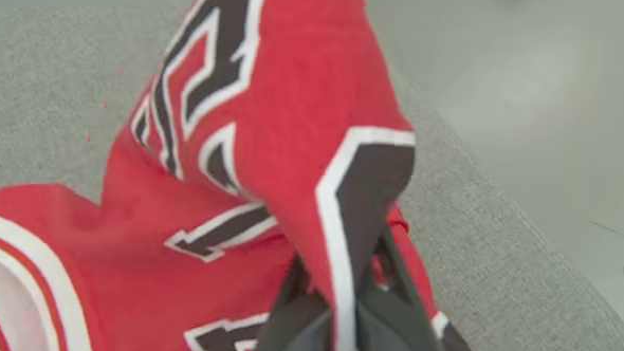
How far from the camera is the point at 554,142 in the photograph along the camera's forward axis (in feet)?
2.349

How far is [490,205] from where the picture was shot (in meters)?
0.296

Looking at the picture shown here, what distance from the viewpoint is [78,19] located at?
36.1cm

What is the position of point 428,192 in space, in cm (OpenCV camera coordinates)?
(6.5, 1.0, 29.2)

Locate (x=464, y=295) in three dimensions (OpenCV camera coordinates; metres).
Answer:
(0.078, 0.062, 0.265)

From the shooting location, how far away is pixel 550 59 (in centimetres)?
82.6

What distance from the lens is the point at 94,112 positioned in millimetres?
314

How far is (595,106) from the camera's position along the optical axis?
763 mm

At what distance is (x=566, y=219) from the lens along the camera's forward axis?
2.114 ft

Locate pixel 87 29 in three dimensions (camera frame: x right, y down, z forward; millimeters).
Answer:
(-153, -99, 355)

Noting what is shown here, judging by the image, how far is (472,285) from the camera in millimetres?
269

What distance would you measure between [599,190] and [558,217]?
7.8cm

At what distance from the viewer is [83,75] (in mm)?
331
